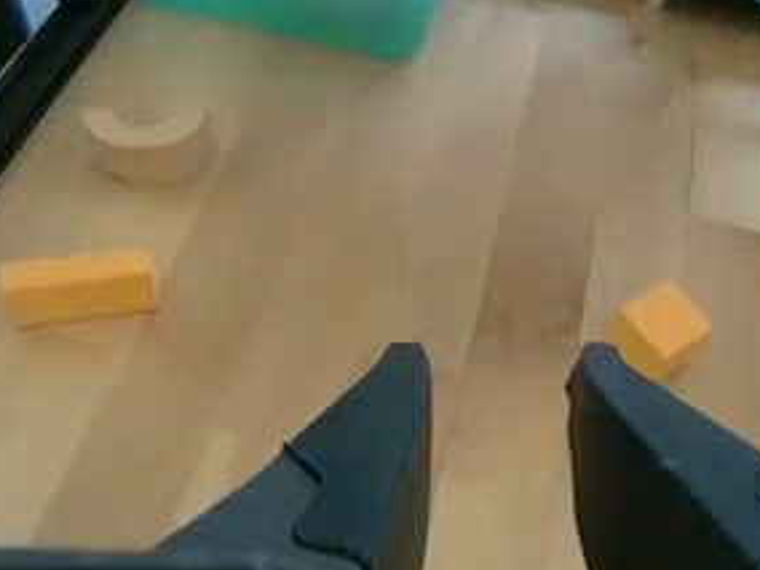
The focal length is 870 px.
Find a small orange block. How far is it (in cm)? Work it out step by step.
Position in the image: (659, 330)
Edges: (630, 302), (688, 360)
Span in the image = sqrt((688 - 630)**2 + (360 - 302)**2) = 82 px
Real span ~ 3.6 cm
Depth = focal length * real span / span in the image = 870 * 3.6 / 82 = 38.2 cm
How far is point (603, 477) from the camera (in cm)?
8.8
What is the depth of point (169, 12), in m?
0.524
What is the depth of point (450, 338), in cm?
39.6
